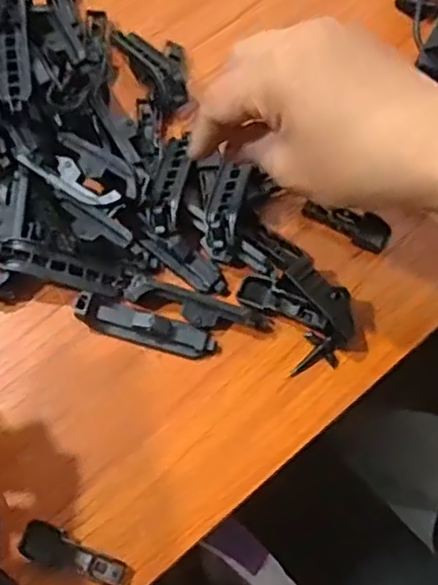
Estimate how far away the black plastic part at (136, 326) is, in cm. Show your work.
Edges: (73, 307), (217, 350)
Physical span ≈ 7.9 cm
Span in the image = √((217 - 73)² + (350 - 307)²) = 150 px
Focal length ≈ 630 px
Distance from the camera = focal length · physical span / span in the image = 630 · 7.9 / 150 = 33.2 cm
